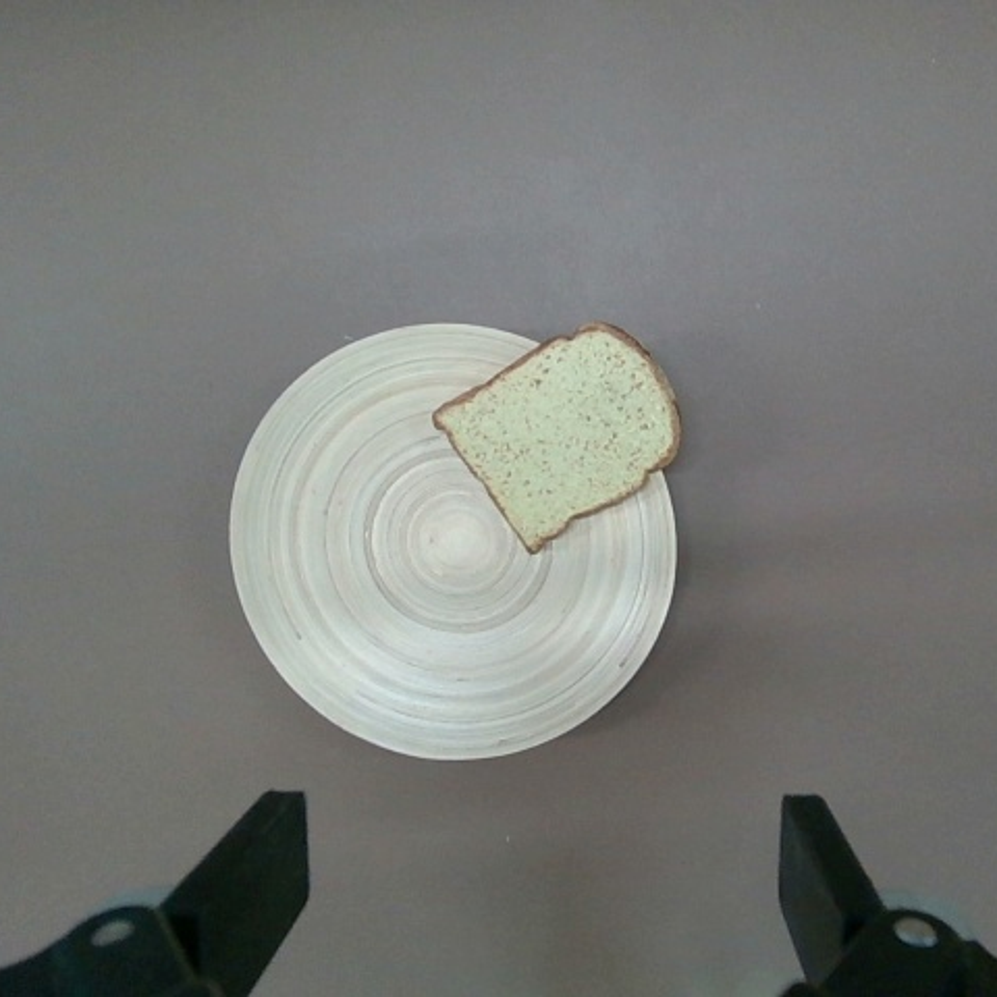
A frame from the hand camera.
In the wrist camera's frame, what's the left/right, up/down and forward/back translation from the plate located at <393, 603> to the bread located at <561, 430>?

0.123 m right, 0.117 m up, 0.062 m back

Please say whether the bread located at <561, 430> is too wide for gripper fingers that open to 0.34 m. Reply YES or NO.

NO

